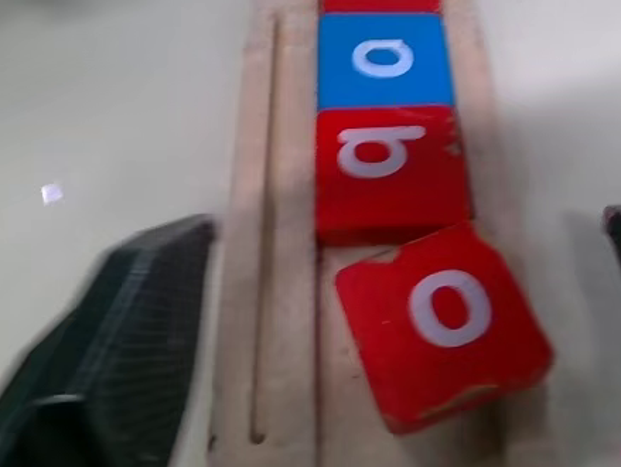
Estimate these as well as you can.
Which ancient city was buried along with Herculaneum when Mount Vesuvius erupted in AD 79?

Pompeii was buried in that eruption.

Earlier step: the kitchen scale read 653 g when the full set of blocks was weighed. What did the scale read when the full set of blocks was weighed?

The scale read 653 g.

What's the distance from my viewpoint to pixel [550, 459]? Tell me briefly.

About 9.5 centimeters.

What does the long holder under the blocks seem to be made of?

It seems to be made of pale wood.

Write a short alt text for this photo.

Red and blue lettered blocks sit in a narrow holder, with one block tilted out of line.

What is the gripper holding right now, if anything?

Nothing that can be seen.

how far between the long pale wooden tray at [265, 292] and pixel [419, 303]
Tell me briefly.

About 3.1 centimeters apart.

